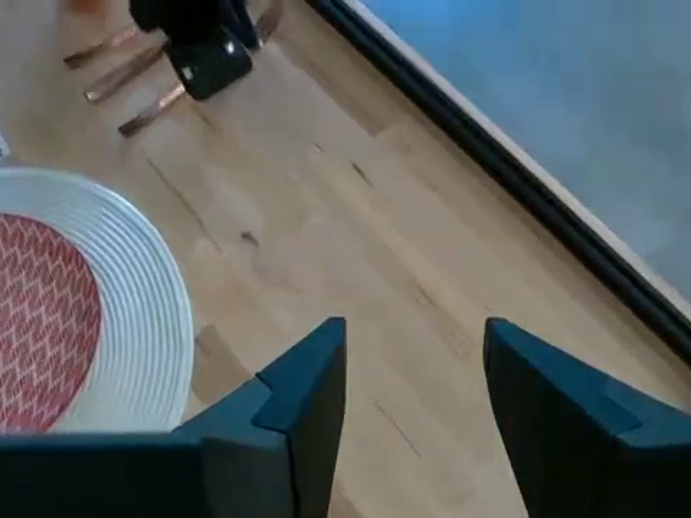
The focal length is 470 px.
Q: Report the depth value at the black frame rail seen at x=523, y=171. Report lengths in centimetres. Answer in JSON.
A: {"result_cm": 41.6}
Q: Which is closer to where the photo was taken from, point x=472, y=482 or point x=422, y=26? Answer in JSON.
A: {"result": "point x=472, y=482"}
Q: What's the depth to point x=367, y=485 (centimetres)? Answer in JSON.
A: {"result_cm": 35.9}
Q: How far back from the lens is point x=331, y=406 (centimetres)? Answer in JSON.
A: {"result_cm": 8.3}
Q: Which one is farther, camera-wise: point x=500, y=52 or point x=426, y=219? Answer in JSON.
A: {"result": "point x=500, y=52"}
